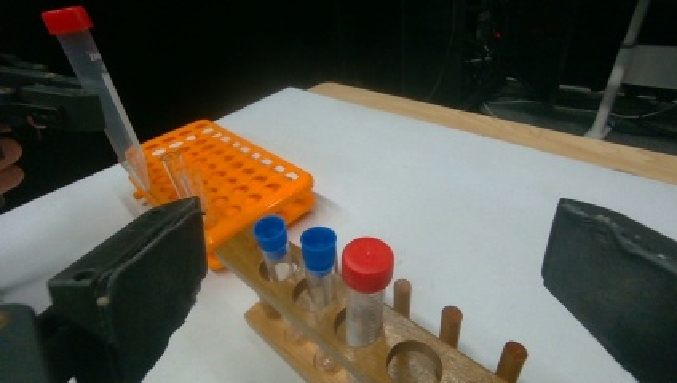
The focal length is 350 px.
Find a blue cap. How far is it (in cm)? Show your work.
Pixel: (318, 236)
Edge pixels: (318, 227), (318, 273)
Size in the image = 273 − 227 = 46 px
Actual size ≈ 2.1 cm
Depth = focal length × actual size ÷ size in the image = 350 × 2.1 ÷ 46 = 16.0 cm
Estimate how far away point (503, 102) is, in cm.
190.9
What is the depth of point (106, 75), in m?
0.21
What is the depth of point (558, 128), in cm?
163.7
